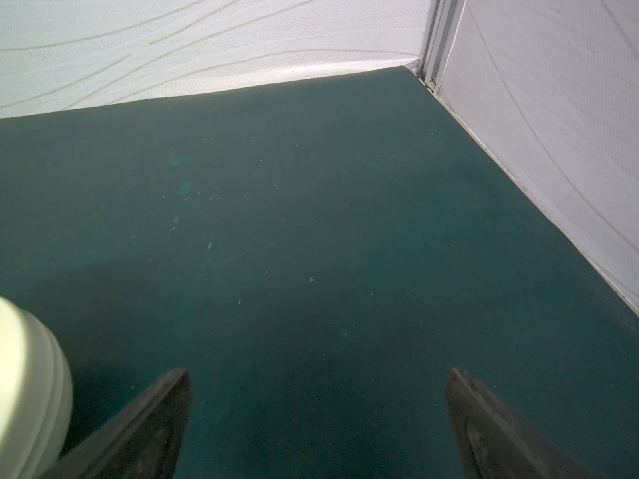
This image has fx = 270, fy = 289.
So how far away from us is the spot at pixel column 268, row 42 in this picture (centimetres)? Just the number. Answer: 36.5
Estimate, in the real 3D scene, the distance from the spot at pixel column 309, row 134 to the spot at pixel column 99, row 217. I need it in centimetres. Just the number. Answer: 22.8
Find the depth of the spot at pixel column 359, row 214. I need it in centimetres. Just the number. Answer: 24.2
Please give distance of the spot at pixel column 352, row 287 from the spot at pixel column 495, row 252. I need it in centimetres. Just the number. Answer: 12.5
From where this photo was taken, how far away is the spot at pixel column 352, row 287 (centimetres)? Just the number. Answer: 19.9
is the spot at pixel column 132, row 70 behind the spot at pixel column 495, row 252 depth-wise Answer: yep
